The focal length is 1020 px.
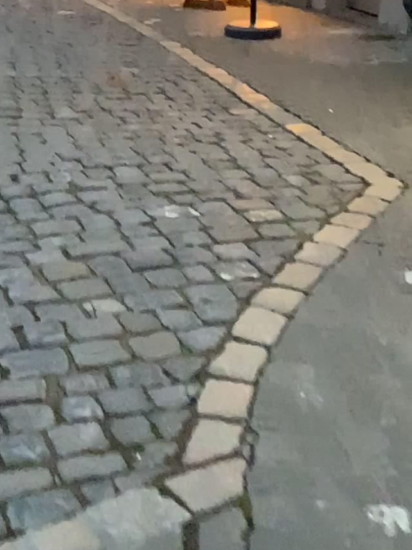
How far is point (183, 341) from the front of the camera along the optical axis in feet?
9.64

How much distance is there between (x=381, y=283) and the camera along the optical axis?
11.1ft

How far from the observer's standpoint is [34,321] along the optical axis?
2959mm

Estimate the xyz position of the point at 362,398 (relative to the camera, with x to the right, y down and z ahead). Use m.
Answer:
(0.39, 0.31, 2.69)

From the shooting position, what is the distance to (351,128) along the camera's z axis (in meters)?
4.98

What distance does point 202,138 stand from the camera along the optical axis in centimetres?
472

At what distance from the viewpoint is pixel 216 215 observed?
386cm

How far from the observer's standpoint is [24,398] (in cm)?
258

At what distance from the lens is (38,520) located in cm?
215

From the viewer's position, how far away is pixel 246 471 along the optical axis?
7.77ft
